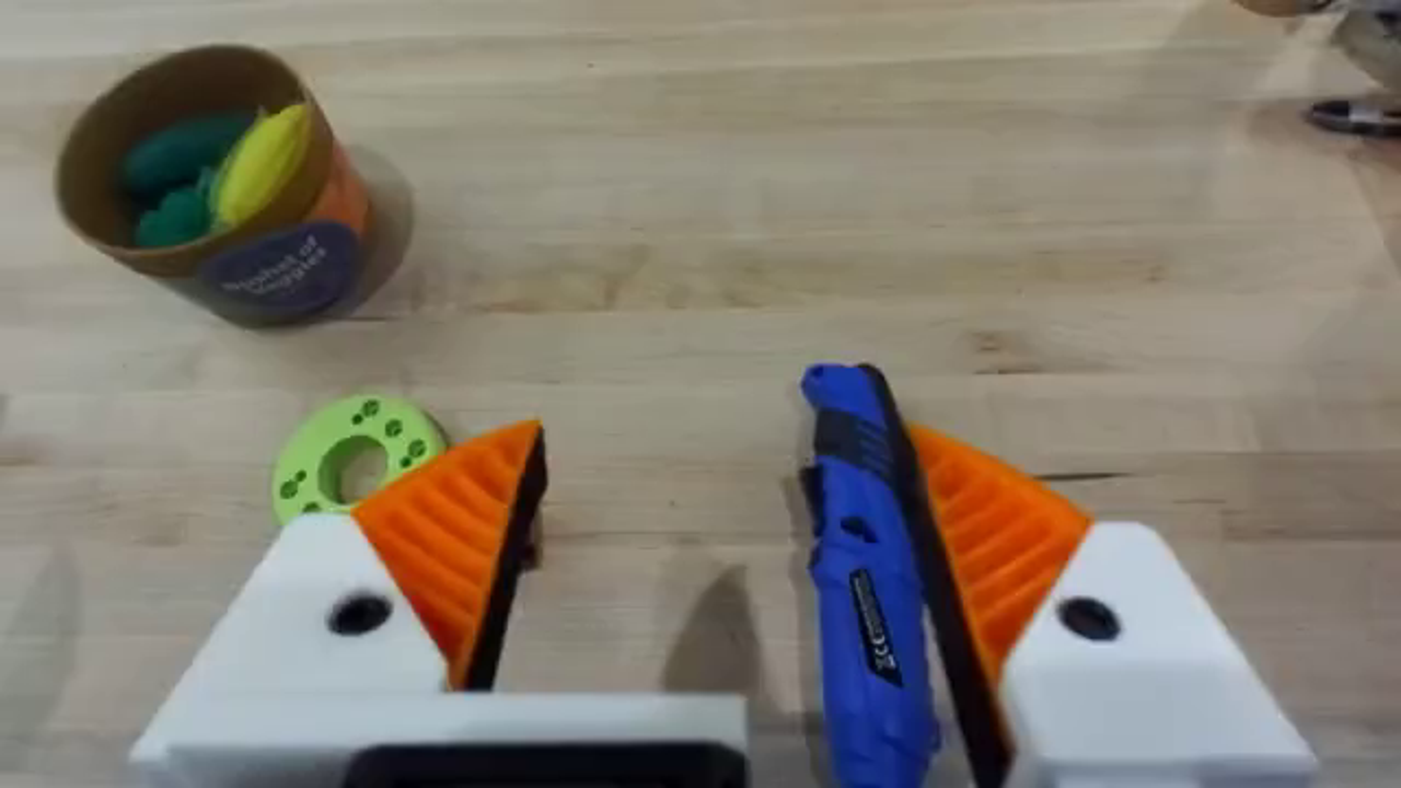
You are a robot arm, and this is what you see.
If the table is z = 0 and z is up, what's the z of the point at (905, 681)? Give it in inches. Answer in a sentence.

Its height is 1.6 inches.

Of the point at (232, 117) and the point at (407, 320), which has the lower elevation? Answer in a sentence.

It's the point at (407, 320).

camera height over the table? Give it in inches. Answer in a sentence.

The camera is at 16.0 inches.

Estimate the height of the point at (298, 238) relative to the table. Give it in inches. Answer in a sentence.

Its height is 2.6 inches.

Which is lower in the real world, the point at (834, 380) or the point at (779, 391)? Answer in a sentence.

It's the point at (779, 391).

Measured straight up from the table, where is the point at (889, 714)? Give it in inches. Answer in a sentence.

It's 1.7 inches up.

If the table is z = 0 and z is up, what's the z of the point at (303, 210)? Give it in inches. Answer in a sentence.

Its height is 3.0 inches.

